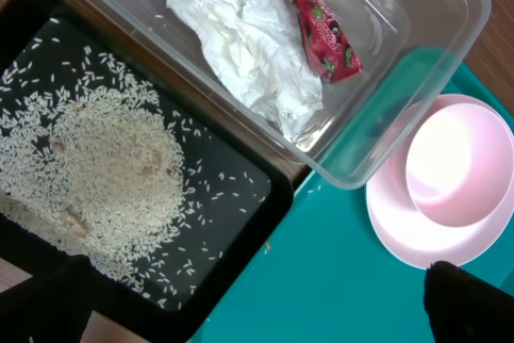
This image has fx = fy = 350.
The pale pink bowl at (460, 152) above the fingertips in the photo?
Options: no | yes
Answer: yes
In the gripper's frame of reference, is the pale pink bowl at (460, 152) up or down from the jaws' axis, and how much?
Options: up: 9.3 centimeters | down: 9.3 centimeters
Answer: down: 9.3 centimeters
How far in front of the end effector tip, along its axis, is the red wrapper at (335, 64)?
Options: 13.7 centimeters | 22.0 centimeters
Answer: 22.0 centimeters
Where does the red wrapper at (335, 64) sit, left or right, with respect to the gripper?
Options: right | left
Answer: right
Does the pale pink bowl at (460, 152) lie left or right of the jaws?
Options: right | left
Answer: right
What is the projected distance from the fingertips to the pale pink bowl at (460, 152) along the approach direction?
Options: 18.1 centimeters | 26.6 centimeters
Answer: 26.6 centimeters
